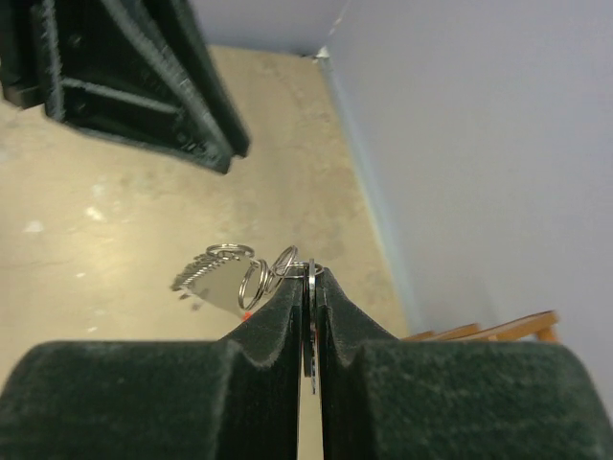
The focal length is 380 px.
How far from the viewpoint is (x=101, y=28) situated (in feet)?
0.513

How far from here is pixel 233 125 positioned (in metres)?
0.197

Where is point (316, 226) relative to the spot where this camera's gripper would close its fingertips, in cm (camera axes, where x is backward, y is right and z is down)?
(-50.9, 0.7, -3.0)

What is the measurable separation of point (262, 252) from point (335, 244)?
13.6 cm

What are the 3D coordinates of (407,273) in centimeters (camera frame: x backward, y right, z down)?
(-69.3, 17.4, 7.1)

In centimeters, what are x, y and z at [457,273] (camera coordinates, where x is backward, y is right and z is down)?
(-60.1, 23.1, 6.2)

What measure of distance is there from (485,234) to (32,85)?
54.7 cm

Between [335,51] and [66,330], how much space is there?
720mm

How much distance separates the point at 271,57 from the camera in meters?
0.763

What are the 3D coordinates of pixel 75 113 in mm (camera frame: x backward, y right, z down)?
(-175, -112, -57)

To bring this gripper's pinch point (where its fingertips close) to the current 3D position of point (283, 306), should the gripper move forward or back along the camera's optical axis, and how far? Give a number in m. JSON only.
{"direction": "back", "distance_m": 0.049}

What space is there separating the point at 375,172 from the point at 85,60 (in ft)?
2.038

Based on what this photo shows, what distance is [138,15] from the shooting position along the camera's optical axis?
0.499 feet

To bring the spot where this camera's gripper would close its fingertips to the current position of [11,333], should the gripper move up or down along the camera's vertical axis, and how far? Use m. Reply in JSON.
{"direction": "down", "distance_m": 0.097}

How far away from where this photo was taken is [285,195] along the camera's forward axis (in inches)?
25.82

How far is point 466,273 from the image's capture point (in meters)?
0.586

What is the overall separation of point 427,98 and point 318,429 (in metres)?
0.542

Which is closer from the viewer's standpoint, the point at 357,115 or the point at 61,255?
the point at 61,255

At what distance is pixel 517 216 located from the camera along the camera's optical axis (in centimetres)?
50.7

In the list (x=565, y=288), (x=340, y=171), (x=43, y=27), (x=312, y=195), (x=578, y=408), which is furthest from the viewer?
(x=340, y=171)

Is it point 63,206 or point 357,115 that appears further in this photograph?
point 357,115

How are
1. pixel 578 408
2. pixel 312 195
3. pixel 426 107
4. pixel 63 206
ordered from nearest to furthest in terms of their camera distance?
1. pixel 578 408
2. pixel 63 206
3. pixel 426 107
4. pixel 312 195

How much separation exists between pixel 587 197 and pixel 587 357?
192 mm

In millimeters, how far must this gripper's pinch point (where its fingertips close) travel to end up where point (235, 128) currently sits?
96

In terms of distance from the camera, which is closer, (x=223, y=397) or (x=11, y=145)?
(x=223, y=397)

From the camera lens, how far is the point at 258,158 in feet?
2.160

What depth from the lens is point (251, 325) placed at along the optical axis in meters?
0.088
